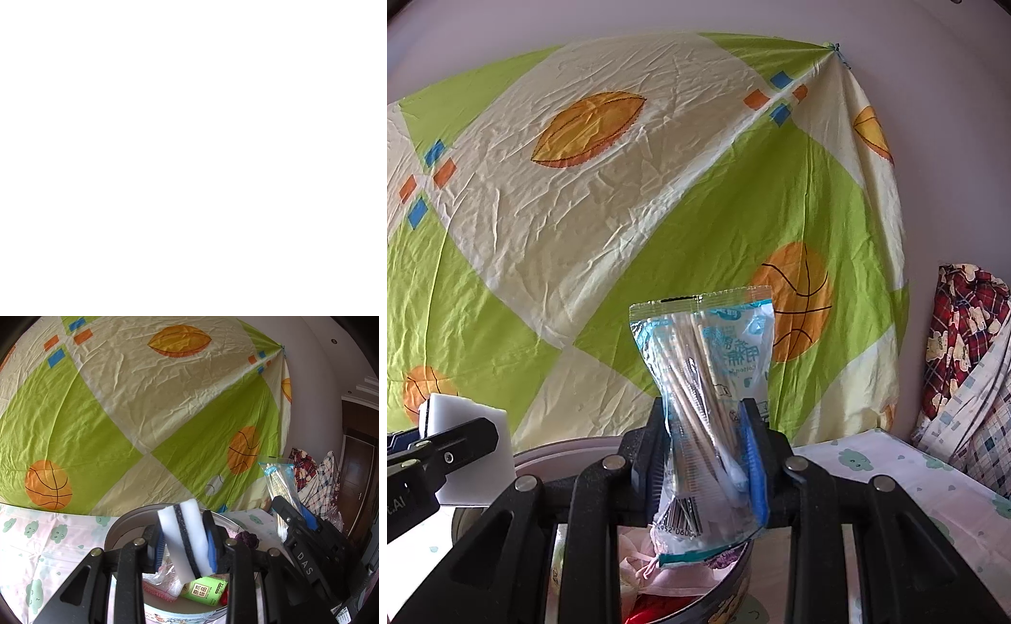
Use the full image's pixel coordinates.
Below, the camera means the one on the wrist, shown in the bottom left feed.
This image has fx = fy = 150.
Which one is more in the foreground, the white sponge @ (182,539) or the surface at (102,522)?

the white sponge @ (182,539)

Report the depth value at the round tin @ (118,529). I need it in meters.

Roughly 0.241 m from the viewpoint.

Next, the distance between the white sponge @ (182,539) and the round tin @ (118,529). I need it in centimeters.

~20.4 cm

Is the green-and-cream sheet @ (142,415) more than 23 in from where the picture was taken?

Nope

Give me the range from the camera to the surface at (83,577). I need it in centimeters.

Around 4.8 cm.

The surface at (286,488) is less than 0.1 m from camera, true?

Nope

